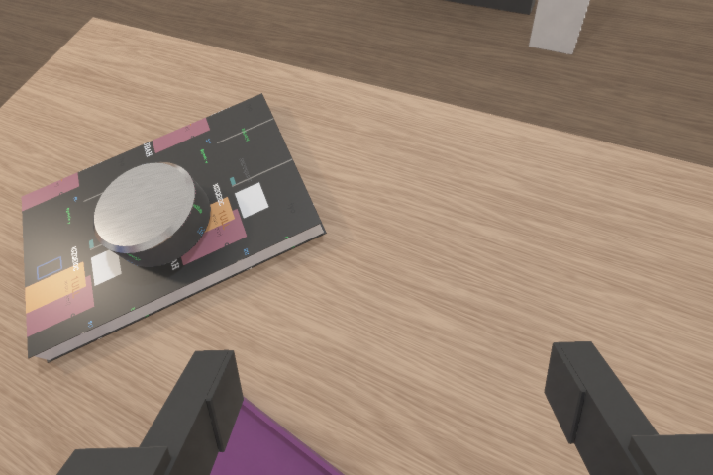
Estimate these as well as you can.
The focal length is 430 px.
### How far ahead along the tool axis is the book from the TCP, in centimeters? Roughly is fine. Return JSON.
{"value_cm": 22}

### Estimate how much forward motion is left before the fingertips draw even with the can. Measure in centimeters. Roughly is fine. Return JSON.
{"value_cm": 21}

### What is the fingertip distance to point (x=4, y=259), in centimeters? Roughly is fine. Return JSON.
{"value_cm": 45}

